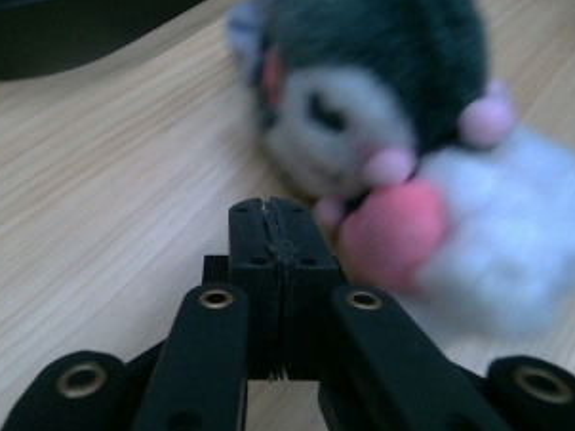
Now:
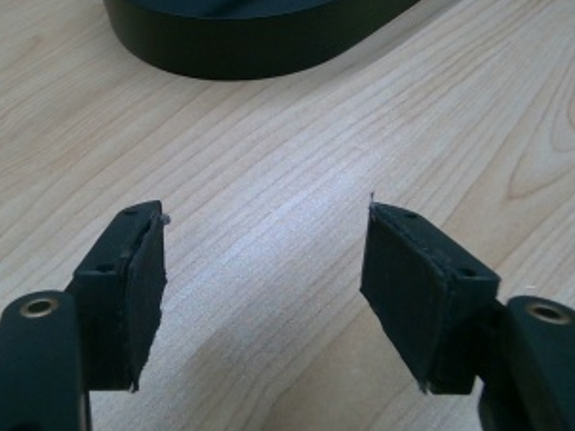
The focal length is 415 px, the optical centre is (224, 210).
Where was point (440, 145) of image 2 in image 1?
[189, 156]
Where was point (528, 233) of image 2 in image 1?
hidden
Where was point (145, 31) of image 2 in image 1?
out of view
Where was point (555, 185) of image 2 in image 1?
hidden
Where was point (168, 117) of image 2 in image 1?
out of view
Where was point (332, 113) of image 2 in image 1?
[86, 118]
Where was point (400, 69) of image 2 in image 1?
[174, 70]
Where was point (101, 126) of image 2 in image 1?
out of view
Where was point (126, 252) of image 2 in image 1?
on the gripper
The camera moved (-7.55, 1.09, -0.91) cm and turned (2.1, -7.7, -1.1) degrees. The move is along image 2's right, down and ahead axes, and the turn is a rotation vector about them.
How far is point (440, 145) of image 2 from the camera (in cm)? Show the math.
In image 1: (189, 156)
Lens distortion: small
Corrected for the turn = (189, 156) rotated by (-2.1, 7.7, 1.1) degrees = (246, 171)
Shift in x = 246 − 440 = -194 px
Pixels from centre = 246 − 224 = 22 px
Depth = (focal length × move right − pixels from centre × move ahead) / shift = (415 × (-7.55) − 22 × (-0.91)) / (-194) = (-3133.25 − (-20.02)) / (-194) = -3113.23 / (-194) = 16.0 cm
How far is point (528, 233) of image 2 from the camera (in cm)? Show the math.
In image 1: hidden, so can't triangulate
Depth ≈ 13.6 cm
